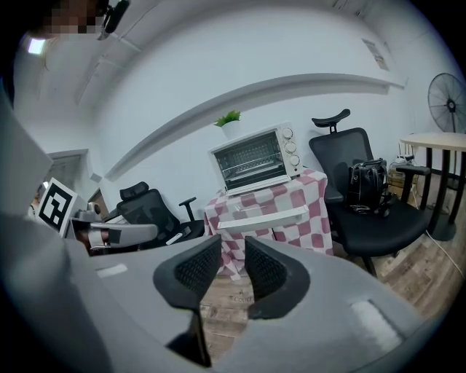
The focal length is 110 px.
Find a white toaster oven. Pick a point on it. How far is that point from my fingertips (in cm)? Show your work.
Where the fingertips would meet: pixel (225, 236), depth ≈ 10.7 cm
White toaster oven: pixel (263, 158), depth ≈ 70.7 cm
Forward = object depth − fingertip depth = 70.7 − 10.7 = 60.0 cm
Right of the fingertips ≈ 21.1 cm
Down from the fingertips ≈ -23.0 cm
Distance = √(forward² + right² + down²) = √(60.0² + 21.1² + (-23.0)²) = 67.6 cm
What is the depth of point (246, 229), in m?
0.380
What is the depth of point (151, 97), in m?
0.840
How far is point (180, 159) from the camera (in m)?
1.100
